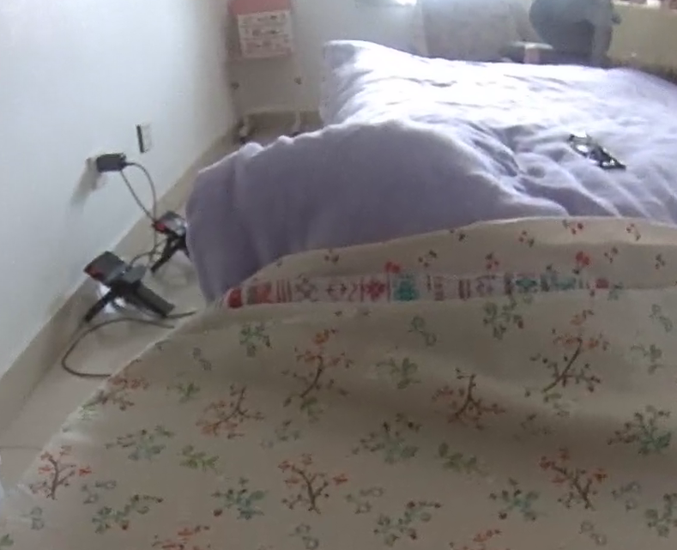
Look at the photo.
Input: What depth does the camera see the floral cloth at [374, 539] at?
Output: 0.372 m
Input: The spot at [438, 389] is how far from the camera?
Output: 0.476 m
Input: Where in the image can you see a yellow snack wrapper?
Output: Not in this picture
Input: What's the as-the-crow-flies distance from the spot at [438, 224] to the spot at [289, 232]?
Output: 0.127 m
